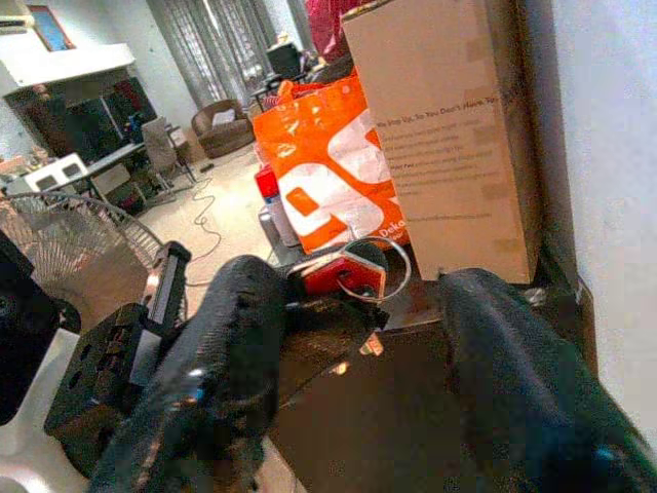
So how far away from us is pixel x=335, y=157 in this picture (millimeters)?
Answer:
Close to 694 mm.
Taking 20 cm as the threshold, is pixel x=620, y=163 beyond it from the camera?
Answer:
Yep
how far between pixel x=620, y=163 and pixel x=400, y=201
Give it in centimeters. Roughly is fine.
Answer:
Around 28 cm.
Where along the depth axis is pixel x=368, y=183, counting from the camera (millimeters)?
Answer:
It's roughly 692 mm from the lens.
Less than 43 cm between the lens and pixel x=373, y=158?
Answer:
Nope
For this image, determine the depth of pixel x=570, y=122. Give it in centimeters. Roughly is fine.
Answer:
It's roughly 45 cm from the lens.
